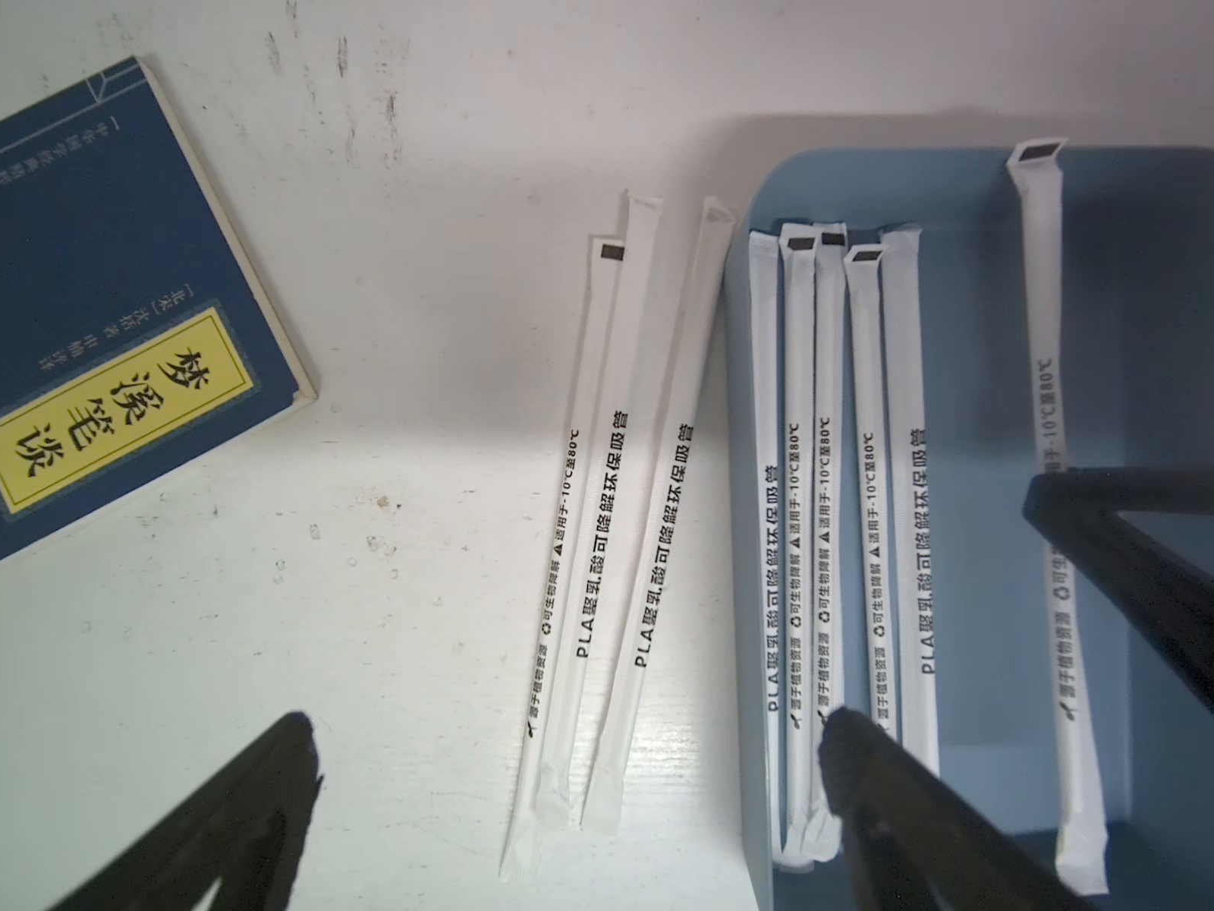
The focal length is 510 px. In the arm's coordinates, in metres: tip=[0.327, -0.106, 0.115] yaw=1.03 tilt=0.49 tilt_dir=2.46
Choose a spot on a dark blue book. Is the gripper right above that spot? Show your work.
Dark blue book: pixel (43, 332)
Where the gripper would land: (562, 592)
Gap right in the image ≈ -0.183 m
Gap up in the image ≈ 0.091 m
Image right, in the arm's axes = (cos(yaw), sin(yaw)) = (cos(1.03), sin(1.03)) = (0.515, 0.857)
Image up, in the arm's axes = (-sin(yaw), cos(yaw)) = (-0.857, 0.515)
Move = gap right · image right + gap up · image up = -0.183 · (0.515, 0.857) + 0.091 · (-0.857, 0.515) = (-0.172, -0.110) m
New position = tip + move = (0.327, -0.106) + (-0.172, -0.110) = (0.155, -0.216) m
Length of the move = √((-0.172)² + (-0.110)²) = 0.204 m
Lined up (within 0.02 m)? 0.204 ≥ 0.02, so no
